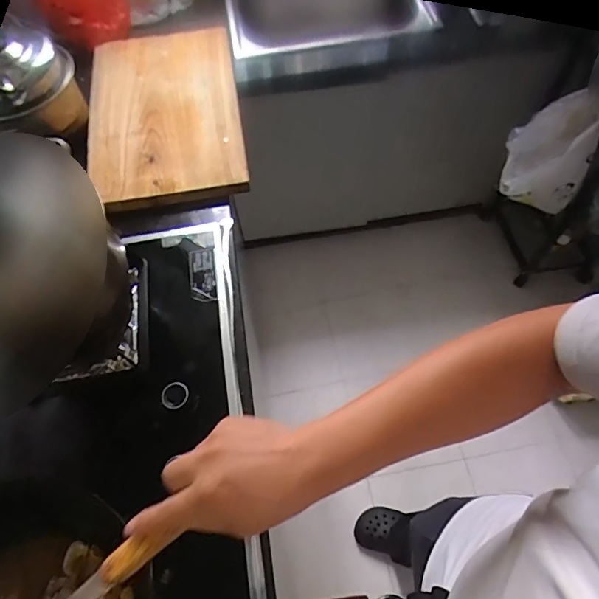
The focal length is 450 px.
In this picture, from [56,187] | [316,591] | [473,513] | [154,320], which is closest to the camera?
[473,513]

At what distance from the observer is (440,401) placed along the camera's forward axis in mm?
376

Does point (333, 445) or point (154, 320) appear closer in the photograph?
point (333, 445)

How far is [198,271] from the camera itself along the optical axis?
0.82m

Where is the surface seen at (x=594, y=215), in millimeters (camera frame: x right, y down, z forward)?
(844, -239, 1297)

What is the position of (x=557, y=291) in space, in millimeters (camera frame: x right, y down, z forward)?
(977, -32, 1721)

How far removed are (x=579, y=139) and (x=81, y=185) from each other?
3.950 feet

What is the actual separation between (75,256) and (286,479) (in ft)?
1.50

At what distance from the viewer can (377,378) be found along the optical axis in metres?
1.54

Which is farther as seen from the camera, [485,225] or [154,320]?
[485,225]

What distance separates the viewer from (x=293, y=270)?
1.66 metres

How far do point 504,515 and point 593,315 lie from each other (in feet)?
0.93

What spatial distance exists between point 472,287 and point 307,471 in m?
1.56

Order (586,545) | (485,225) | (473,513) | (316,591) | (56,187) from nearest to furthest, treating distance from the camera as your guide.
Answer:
(586,545) < (473,513) < (56,187) < (316,591) < (485,225)

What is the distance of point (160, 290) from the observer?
757 millimetres

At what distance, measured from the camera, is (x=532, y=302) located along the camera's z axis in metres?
1.79

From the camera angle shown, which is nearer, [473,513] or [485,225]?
[473,513]

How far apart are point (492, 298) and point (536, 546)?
1557 millimetres

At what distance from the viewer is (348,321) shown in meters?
1.76

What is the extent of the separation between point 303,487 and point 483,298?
162.5 centimetres

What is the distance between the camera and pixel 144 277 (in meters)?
0.74

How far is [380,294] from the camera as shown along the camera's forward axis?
175.1cm

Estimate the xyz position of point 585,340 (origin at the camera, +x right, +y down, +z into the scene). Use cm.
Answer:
(21.7, 3.1, 34.5)
